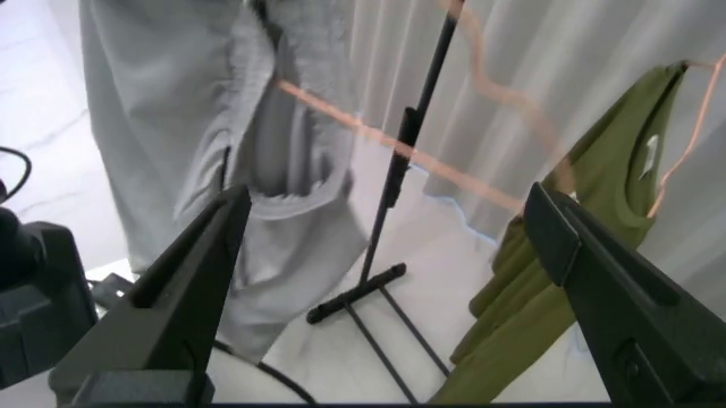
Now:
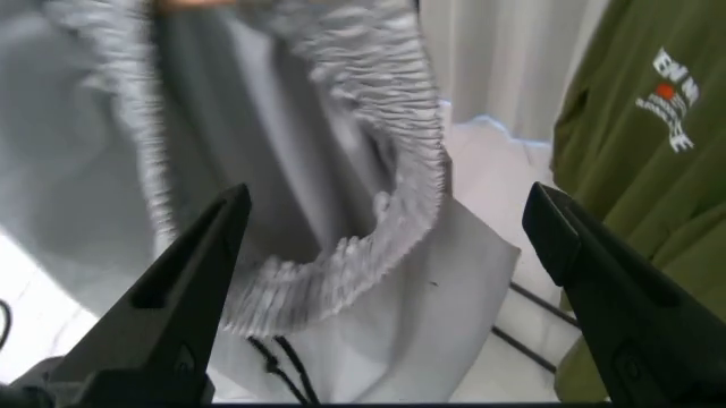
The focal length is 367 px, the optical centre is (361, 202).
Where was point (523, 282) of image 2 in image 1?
[430, 345]
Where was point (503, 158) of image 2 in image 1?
[453, 237]
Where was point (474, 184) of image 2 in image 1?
[422, 249]
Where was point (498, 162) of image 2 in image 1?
[448, 239]
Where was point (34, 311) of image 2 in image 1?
out of view
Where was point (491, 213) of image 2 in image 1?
[426, 278]
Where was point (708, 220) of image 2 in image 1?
[554, 303]
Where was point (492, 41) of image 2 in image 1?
[479, 141]
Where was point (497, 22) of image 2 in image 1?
[488, 128]
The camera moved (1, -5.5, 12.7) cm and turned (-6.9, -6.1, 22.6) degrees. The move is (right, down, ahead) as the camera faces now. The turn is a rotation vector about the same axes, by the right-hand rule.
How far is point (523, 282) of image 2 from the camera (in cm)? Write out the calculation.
Match in image 1: (430, 345)
Lens distortion: small
With the camera's turn undone = (430, 345) rotated by (6.9, 6.1, -22.6) degrees = (509, 257)
Disparity in y = 257 - 282 = -25 px
Pixels from centre = 257 - 202 = 55 px
Depth = (focal length · move down - pixels from centre · move ahead) / disparity = (367 · (-5.5) - 55 · 12.7) / (-25) = (-2018.5 - 698.5) / (-25) = -2717 / (-25) = 108.7 cm
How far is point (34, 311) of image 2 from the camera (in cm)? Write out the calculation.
Match in image 1: out of view, so can't triangulate
Estimated depth ≈ 127.1 cm
